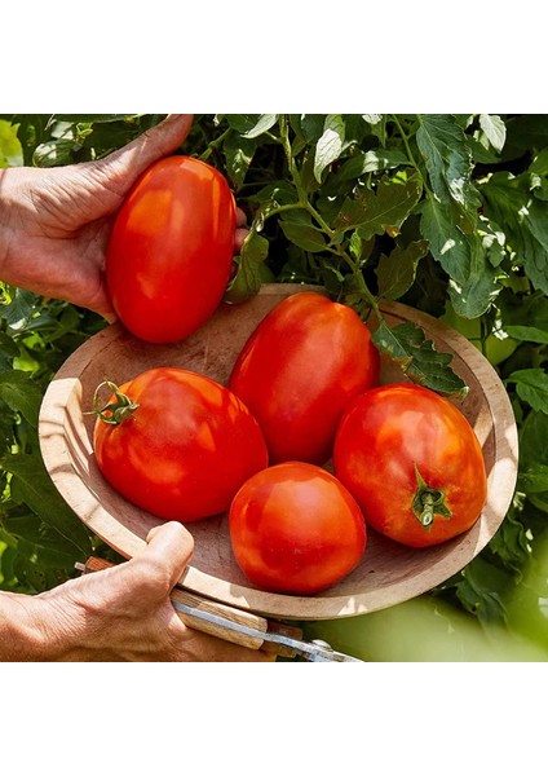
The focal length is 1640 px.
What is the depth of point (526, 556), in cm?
101.4
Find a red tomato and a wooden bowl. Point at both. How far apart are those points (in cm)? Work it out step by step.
Red tomato: at (172, 250), depth ≈ 95.2 cm
Wooden bowl: at (210, 537), depth ≈ 95.6 cm
Offset in the image plane ≈ 16.8 cm
Depth offset = 95.6 − 95.2 = 0.4 cm
Straight-line distance = √(offset in the image plane² + depth offset²) = √(16.8² + 0.4²) = 16.8 cm
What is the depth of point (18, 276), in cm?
101.9
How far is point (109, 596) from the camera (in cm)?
87.4
